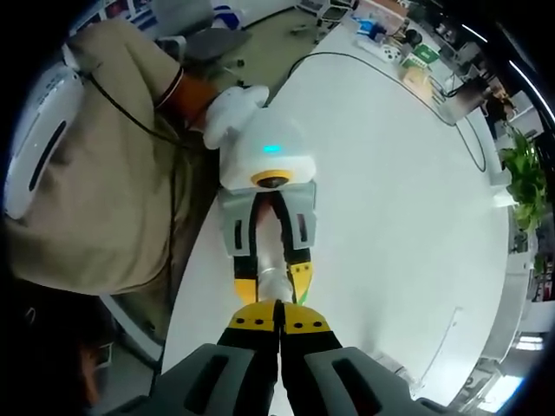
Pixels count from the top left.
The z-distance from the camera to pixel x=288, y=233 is 17.3 cm.
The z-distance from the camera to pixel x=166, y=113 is 26.4 cm.
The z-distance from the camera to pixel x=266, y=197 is 18.2 cm.
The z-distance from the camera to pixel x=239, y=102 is 10.8 cm.
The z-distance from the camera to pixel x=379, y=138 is 29.2 cm.
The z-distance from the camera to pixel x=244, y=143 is 10.7 cm.
